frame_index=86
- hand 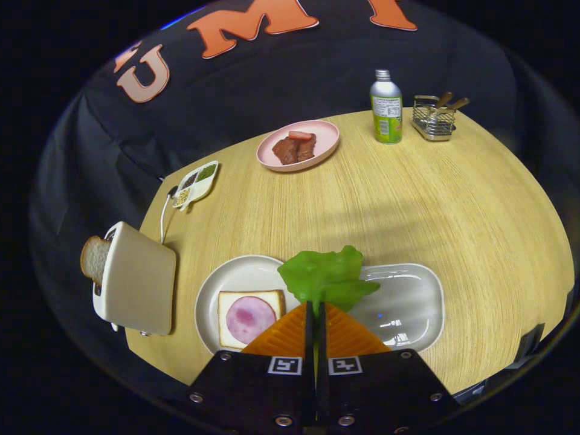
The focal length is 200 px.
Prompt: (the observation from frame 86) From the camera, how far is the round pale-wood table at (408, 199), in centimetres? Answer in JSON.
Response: {"estimate_cm": 27.7}

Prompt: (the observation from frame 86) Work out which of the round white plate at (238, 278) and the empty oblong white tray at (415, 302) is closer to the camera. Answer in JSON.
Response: {"estimate": "empty oblong white tray"}

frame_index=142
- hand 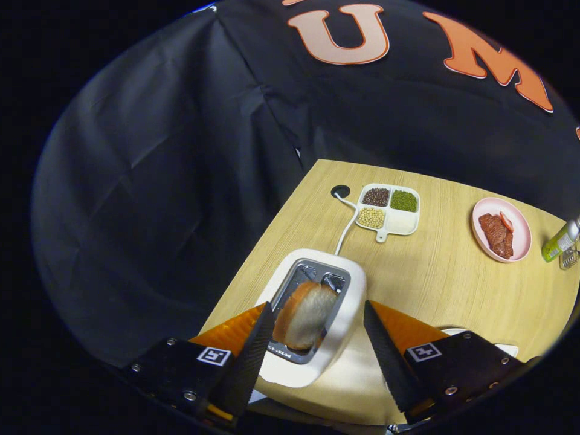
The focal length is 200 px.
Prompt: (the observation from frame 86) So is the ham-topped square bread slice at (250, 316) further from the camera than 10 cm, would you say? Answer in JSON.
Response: {"estimate": true}

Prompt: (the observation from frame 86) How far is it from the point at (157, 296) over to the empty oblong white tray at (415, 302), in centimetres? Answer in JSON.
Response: {"estimate_cm": 42.7}

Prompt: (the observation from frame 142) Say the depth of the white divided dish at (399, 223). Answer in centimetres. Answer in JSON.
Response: {"estimate_cm": 40.4}

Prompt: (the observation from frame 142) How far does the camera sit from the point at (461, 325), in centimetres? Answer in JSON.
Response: {"estimate_cm": 21.1}

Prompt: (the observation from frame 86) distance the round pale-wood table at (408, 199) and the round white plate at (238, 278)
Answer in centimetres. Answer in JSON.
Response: {"estimate_cm": 30.9}

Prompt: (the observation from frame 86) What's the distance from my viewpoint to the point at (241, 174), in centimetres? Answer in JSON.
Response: {"estimate_cm": 49.3}

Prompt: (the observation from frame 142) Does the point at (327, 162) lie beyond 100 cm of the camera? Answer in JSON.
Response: {"estimate": false}

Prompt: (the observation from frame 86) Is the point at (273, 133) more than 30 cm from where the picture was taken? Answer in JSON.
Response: {"estimate": true}

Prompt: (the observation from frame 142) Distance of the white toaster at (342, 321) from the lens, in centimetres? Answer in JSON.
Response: {"estimate_cm": 18.8}

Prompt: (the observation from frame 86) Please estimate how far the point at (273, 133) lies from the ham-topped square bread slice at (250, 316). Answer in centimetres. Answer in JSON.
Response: {"estimate_cm": 50.7}

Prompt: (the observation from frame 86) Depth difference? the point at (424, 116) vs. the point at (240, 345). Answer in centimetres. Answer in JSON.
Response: {"estimate_cm": 10.0}

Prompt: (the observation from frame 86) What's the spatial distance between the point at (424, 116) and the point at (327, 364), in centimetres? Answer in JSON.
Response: {"estimate_cm": 50.3}

